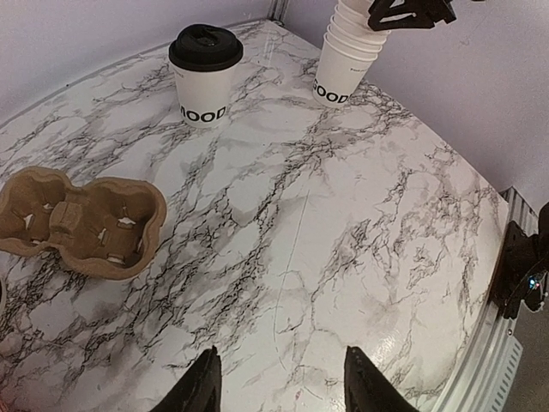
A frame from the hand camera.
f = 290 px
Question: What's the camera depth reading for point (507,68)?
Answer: 38.5 cm

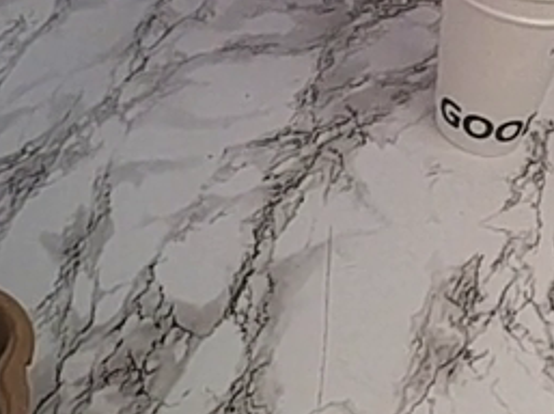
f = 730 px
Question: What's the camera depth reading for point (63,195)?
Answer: 42.0 cm

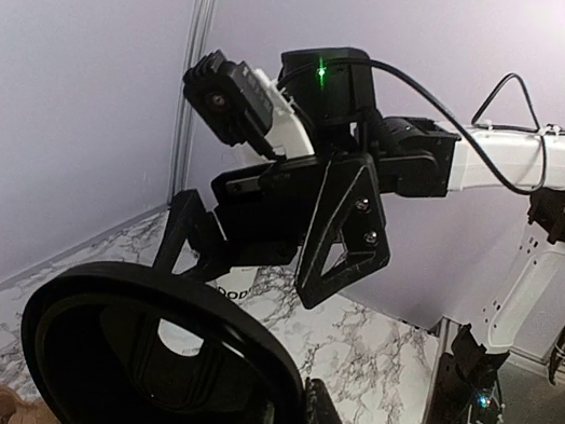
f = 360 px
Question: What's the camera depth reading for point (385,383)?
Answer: 54.2 cm

